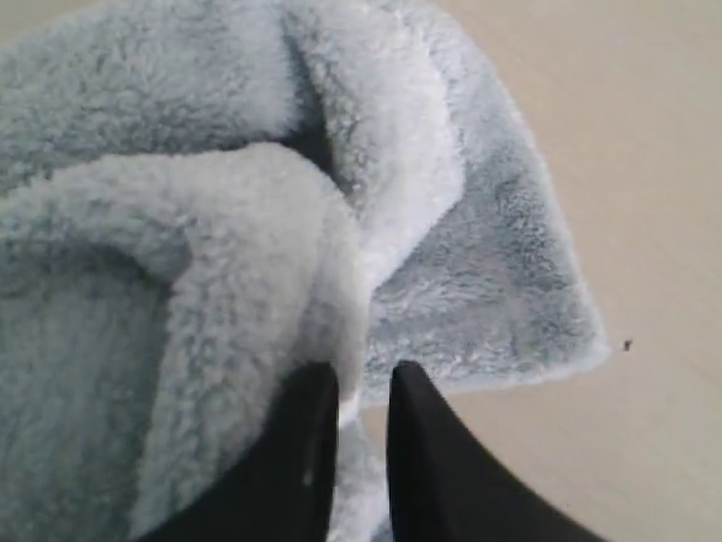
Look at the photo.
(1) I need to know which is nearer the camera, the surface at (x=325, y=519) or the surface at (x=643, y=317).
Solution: the surface at (x=325, y=519)
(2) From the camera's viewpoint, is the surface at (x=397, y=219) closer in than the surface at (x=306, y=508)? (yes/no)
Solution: no
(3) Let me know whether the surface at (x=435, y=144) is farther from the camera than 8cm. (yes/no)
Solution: yes
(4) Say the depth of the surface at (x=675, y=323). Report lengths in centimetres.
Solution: 16.6cm
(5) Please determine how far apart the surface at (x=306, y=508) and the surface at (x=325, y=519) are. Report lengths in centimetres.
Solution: 3.2cm
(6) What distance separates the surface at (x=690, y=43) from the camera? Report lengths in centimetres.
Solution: 18.8cm
